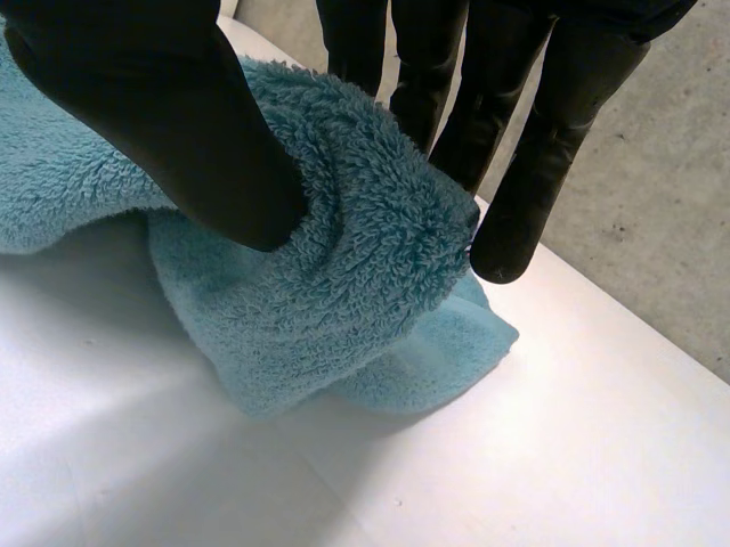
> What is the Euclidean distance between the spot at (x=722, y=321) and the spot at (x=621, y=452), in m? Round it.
The spot at (x=722, y=321) and the spot at (x=621, y=452) are 0.33 meters apart.
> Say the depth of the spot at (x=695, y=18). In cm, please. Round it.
Along the camera's viewing axis, the spot at (x=695, y=18) is 50 centimeters out.
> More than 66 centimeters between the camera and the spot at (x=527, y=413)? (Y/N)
N.
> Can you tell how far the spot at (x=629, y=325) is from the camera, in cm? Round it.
The z-distance from the camera to the spot at (x=629, y=325) is 55 centimeters.
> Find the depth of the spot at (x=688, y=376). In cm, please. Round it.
The camera is separated from the spot at (x=688, y=376) by 51 centimeters.
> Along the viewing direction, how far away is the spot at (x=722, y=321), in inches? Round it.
The range from the camera to the spot at (x=722, y=321) is 21 inches.
